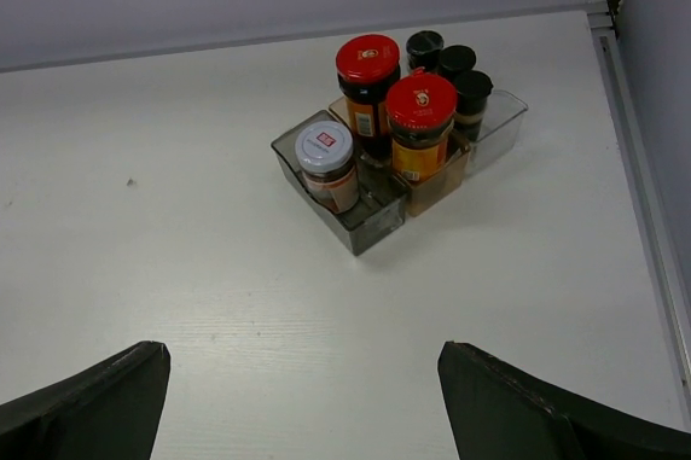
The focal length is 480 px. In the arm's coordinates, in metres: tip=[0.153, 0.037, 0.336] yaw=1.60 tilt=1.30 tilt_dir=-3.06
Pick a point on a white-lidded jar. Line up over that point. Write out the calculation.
White-lidded jar: at (325, 143)
Going straight down, the gripper lands at: (372, 456)
Error right in the picture ≈ -0.023 m
Error up in the picture ≈ 0.299 m
Picture right, in the arm's axes = (cos(yaw), sin(yaw)) = (cos(1.60), sin(1.60)) = (-0.029, 1.000)
Picture up, in the arm's axes = (-sin(yaw), cos(yaw)) = (-1.000, -0.029)
Move = error right · picture right + error up · picture up = -0.023 · (-0.029, 1.000) + 0.299 · (-1.000, -0.029) = (-0.298, -0.032) m
Target = tip + move = (0.153, 0.037) + (-0.298, -0.032) = (-0.145, 0.005) m
Distance to move = √((-0.298)² + (-0.032)²) = 0.300 m
Lined up already (within 0.02 m)? 0.300 ≥ 0.02, so no
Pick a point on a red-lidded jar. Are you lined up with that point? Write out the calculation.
Red-lidded jar: at (422, 100)
Going straight down, the gripper lands at: (372, 456)
Error right in the picture ≈ 0.074 m
Error up in the picture ≈ 0.300 m
Picture right, in the arm's axes = (cos(yaw), sin(yaw)) = (cos(1.60), sin(1.60)) = (-0.029, 1.000)
Picture up, in the arm's axes = (-sin(yaw), cos(yaw)) = (-1.000, -0.029)
Move = error right · picture right + error up · picture up = 0.074 · (-0.029, 1.000) + 0.300 · (-1.000, -0.029) = (-0.302, 0.065) m
Target = tip + move = (0.153, 0.037) + (-0.302, 0.065) = (-0.149, 0.102) m
Distance to move = √((-0.302)² + 0.065²) = 0.309 m
Lined up (within 0.02 m)? 0.309 ≥ 0.02, so no
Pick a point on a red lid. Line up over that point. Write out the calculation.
Red lid: at (369, 57)
Going straight down, the gripper lands at: (372, 456)
Error right in the picture ≈ 0.029 m
Error up in the picture ≈ 0.370 m
Picture right, in the arm's axes = (cos(yaw), sin(yaw)) = (cos(1.60), sin(1.60)) = (-0.029, 1.000)
Picture up, in the arm's axes = (-sin(yaw), cos(yaw)) = (-1.000, -0.029)
Move = error right · picture right + error up · picture up = 0.029 · (-0.029, 1.000) + 0.370 · (-1.000, -0.029) = (-0.371, 0.018) m
Target = tip + move = (0.153, 0.037) + (-0.371, 0.018) = (-0.218, 0.055) m
Distance to move = √((-0.371)² + 0.018²) = 0.371 m
Lined up already (within 0.02 m)? 0.371 ≥ 0.02, so no
